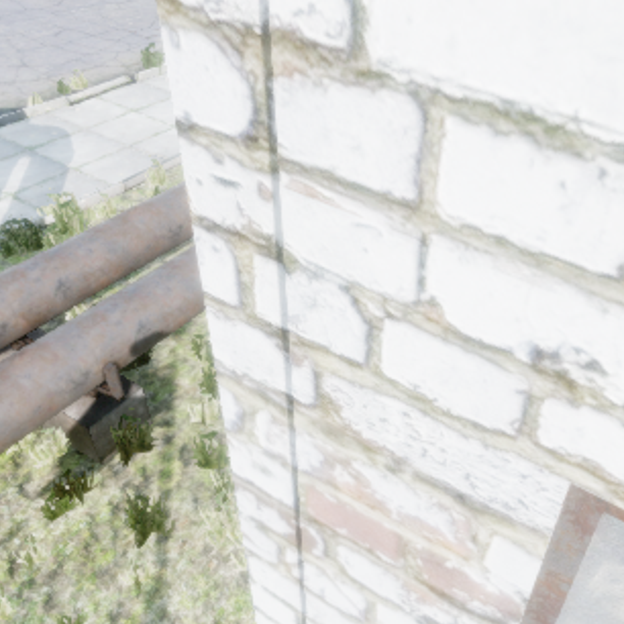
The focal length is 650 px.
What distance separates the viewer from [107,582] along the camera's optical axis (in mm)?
5573

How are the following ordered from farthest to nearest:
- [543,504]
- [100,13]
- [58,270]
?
1. [100,13]
2. [58,270]
3. [543,504]

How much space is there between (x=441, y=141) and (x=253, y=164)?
0.50 m

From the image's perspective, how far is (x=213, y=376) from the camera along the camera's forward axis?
22.1ft

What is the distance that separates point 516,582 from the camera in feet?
5.70

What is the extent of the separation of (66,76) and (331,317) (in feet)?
44.7

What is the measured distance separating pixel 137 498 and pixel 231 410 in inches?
148

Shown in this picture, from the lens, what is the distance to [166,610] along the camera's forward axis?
5.35 metres

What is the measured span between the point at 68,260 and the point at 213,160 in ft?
18.2

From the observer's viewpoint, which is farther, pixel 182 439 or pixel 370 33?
pixel 182 439

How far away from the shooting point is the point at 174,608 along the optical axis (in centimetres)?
536

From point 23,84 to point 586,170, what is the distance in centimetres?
1405

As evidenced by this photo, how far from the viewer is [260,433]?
216 cm

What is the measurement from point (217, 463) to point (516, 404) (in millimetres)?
5189

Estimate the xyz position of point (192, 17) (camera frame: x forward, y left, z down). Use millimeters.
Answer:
(1383, 228, -599)

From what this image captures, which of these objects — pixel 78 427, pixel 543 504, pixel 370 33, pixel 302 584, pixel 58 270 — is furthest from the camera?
pixel 58 270

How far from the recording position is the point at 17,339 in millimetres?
6601

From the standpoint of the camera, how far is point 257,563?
9.05 ft

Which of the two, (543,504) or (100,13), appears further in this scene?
(100,13)

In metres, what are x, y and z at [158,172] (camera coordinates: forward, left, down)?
(10.22, 2.15, -2.07)

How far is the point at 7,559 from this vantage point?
5795 millimetres

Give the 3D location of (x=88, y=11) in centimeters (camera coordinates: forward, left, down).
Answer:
(1686, 513, -723)

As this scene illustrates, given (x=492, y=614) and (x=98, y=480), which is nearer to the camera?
(x=492, y=614)
